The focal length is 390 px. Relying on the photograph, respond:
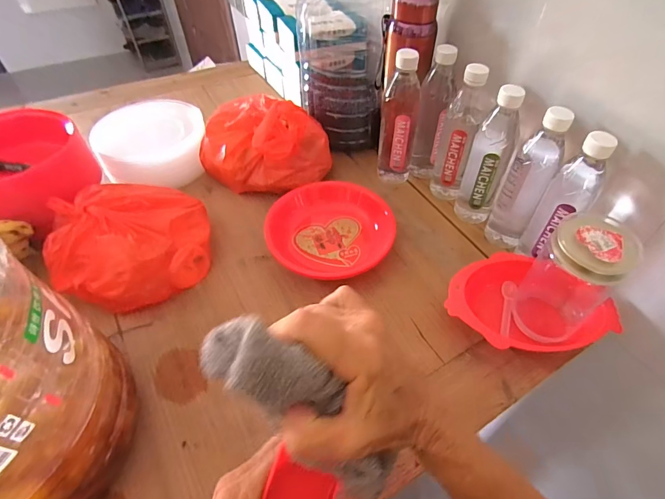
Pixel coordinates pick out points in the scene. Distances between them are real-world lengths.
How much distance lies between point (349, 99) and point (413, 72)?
0.632 feet

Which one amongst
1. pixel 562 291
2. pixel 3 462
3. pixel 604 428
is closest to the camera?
pixel 3 462

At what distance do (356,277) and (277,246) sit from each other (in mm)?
124

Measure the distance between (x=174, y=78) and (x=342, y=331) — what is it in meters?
0.967

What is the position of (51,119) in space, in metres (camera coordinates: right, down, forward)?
(-0.400, -0.187, 0.601)

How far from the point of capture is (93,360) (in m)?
0.383

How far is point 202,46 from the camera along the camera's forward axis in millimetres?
1924

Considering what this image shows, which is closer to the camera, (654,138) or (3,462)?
(3,462)

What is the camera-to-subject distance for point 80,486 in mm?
369

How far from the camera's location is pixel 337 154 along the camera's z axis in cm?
78.5

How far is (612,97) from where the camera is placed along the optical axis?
423 millimetres

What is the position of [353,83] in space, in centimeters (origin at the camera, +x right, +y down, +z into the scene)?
(4.1, -30.5, 71.5)

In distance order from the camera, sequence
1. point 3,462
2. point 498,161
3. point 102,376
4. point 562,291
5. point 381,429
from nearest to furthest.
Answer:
point 381,429 < point 3,462 < point 102,376 < point 562,291 < point 498,161

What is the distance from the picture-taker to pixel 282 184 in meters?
0.677

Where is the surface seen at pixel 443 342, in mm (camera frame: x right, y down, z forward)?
(151, 125, 509)

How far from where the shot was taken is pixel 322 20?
0.769m

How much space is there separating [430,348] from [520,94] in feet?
1.136

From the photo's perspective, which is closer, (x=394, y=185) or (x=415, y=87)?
(x=415, y=87)

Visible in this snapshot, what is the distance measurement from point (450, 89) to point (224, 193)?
0.419 metres

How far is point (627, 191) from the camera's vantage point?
1.462 ft

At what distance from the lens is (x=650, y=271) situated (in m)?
0.454

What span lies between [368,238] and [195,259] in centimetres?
25.2

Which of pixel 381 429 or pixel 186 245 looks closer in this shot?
pixel 381 429
